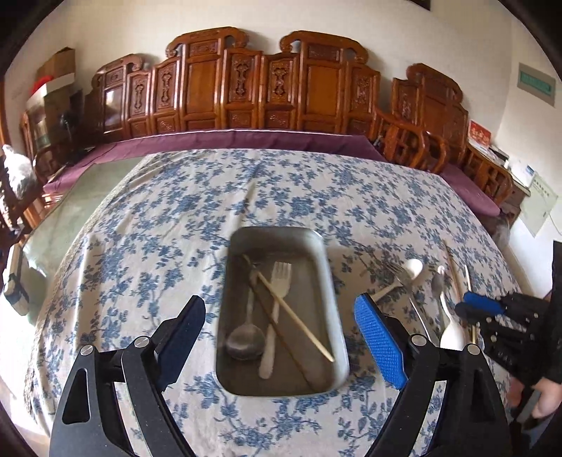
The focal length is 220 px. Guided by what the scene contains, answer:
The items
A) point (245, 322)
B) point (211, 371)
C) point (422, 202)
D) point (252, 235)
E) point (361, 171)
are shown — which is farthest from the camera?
point (361, 171)

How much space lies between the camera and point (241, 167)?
1.712 feet

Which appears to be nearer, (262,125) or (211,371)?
(211,371)

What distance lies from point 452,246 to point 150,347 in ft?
1.734

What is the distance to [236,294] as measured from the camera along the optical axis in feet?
0.878

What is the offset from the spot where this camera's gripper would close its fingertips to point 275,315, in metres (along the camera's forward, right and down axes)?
(0.123, -0.006, 0.059)

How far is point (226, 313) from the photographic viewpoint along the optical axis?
0.732 feet

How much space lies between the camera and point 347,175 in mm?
531

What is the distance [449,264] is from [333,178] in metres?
0.337

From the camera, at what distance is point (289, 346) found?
0.228 meters

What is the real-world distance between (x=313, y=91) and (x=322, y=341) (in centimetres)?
123.7

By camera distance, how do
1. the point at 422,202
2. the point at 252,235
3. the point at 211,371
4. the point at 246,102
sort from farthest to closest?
the point at 246,102
the point at 422,202
the point at 252,235
the point at 211,371

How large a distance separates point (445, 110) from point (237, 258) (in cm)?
164.9

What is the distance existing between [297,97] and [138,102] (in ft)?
3.367

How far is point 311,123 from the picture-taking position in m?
1.108

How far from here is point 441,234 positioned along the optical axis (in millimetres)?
393

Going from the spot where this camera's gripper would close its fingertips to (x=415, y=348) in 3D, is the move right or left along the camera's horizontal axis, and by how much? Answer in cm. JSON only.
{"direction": "right", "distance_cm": 5.3}

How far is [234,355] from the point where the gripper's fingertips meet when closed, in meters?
0.123

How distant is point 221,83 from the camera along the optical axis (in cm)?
96.9

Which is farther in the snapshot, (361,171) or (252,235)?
(361,171)

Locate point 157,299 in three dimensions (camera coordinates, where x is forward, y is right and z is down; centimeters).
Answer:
(25.5, -16.9, 8.2)

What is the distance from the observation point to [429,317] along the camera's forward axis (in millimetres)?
254

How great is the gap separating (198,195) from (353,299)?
0.358m

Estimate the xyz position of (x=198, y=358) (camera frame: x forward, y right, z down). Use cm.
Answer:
(20.8, -9.3, 13.7)

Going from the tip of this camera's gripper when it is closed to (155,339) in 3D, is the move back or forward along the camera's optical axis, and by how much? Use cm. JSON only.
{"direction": "back", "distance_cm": 6.0}

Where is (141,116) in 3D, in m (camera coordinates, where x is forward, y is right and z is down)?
(1.024, -0.904, -0.797)

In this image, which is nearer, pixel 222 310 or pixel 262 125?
pixel 222 310
